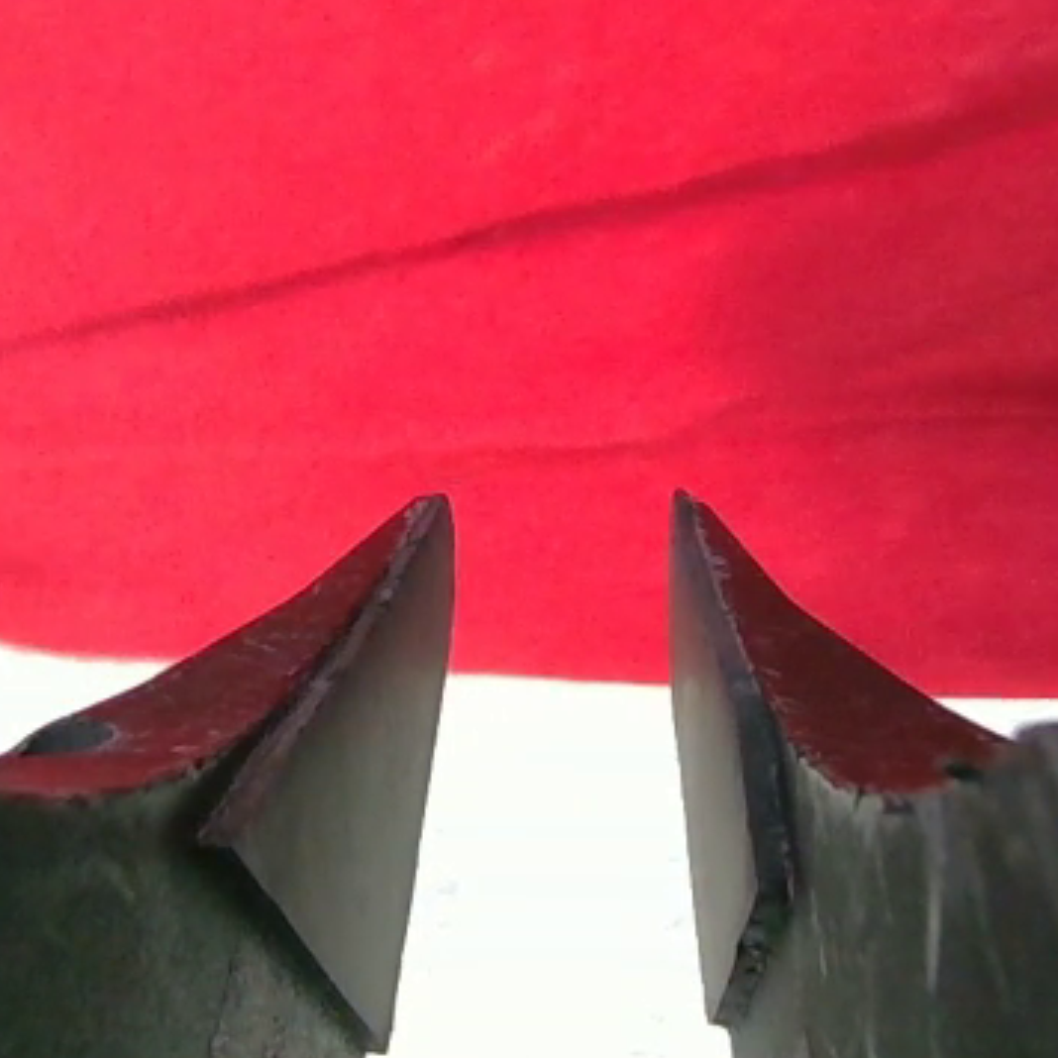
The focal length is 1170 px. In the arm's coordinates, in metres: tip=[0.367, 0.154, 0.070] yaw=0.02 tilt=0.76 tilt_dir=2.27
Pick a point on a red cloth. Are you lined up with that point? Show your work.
Red cloth: pixel (925, 120)
Going straight down, the gripper lands at: (739, 407)
Offset right in the picture ~ 0.027 m
Offset up in the picture ~ 0.048 m
Picture right, in the arm's axes = (cos(yaw), sin(yaw)) = (cos(0.02), sin(0.02)) = (1.000, 0.020)
Picture up, in the arm's axes = (-sin(yaw), cos(yaw)) = (-0.020, 1.000)
Move = offset right * picture right + offset up * picture up = 0.027 * (1.000, 0.020) + 0.048 * (-0.020, 1.000) = (0.026, 0.049) m
Target = tip + move = (0.367, 0.154) + (0.026, 0.049) = (0.393, 0.203) m
Length of the move = sqrt(0.026**2 + 0.049**2) = 0.055 m
Lined up (within 0.02 m)? 0.055 >= 0.02, so no
